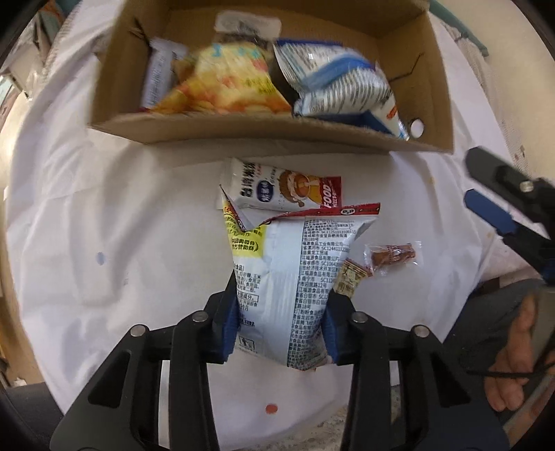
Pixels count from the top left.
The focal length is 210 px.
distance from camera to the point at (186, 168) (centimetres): 16.2
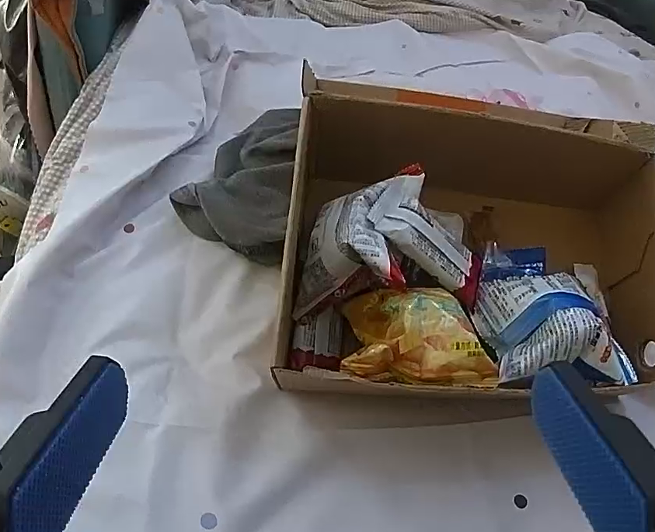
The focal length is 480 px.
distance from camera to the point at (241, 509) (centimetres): 25.7
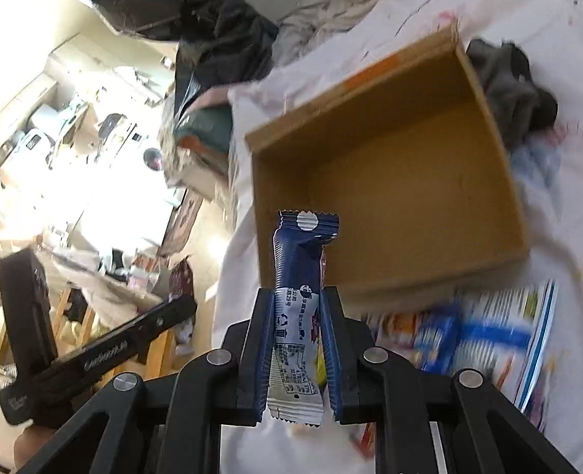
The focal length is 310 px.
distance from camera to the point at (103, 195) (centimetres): 250.4
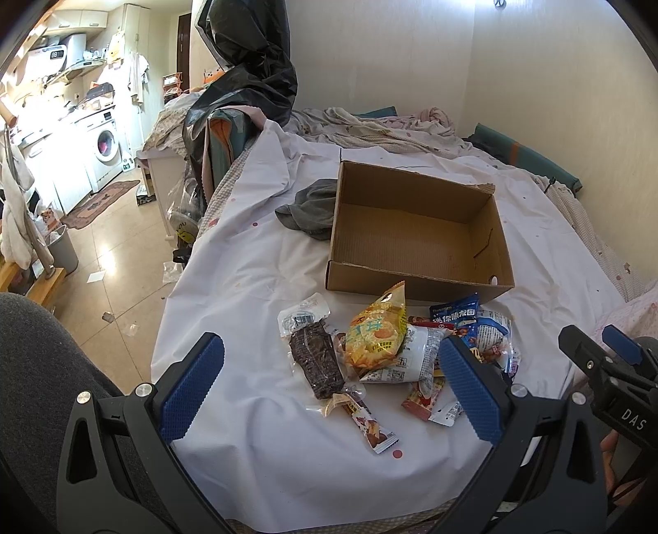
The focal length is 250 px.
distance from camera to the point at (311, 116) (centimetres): 129.5
